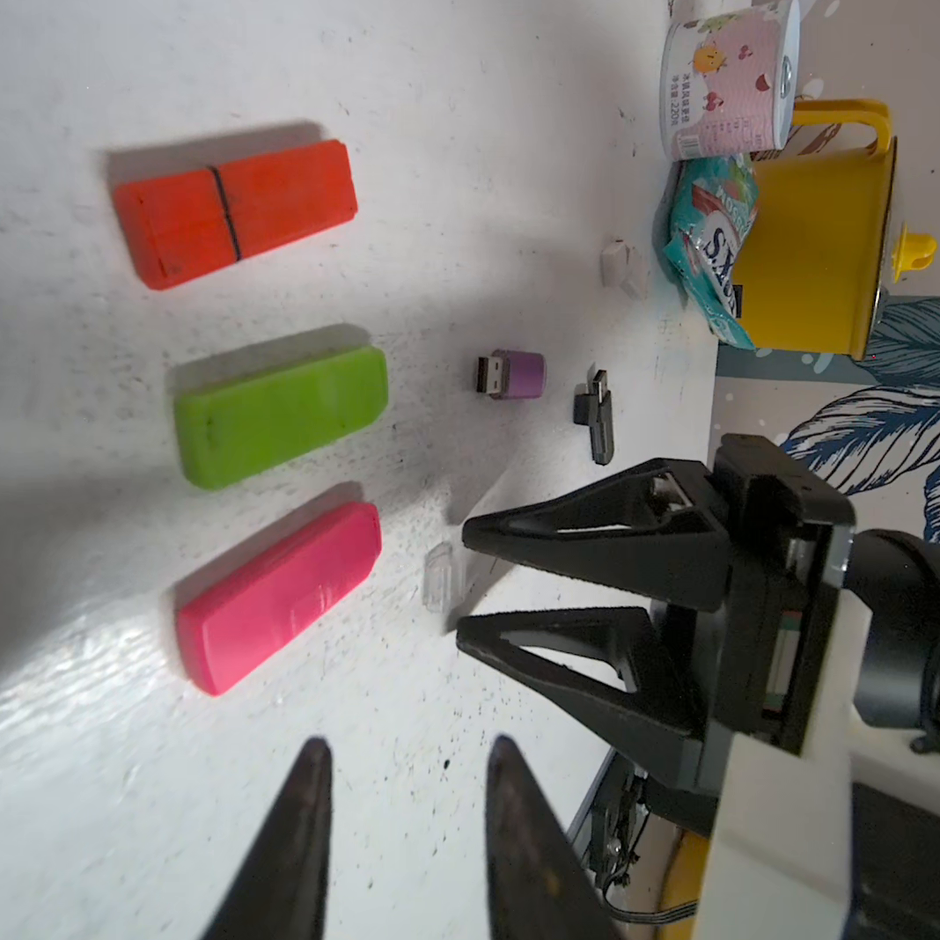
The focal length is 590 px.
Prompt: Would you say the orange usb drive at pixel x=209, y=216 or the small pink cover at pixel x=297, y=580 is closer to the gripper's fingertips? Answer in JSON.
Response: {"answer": "small pink cover"}

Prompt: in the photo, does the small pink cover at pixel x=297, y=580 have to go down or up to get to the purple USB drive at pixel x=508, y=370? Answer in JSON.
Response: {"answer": "up"}

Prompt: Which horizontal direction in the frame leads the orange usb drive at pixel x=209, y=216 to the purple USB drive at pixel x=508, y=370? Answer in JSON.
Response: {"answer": "right"}

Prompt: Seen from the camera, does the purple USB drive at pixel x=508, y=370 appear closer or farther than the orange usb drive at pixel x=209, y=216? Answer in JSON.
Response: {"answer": "farther"}

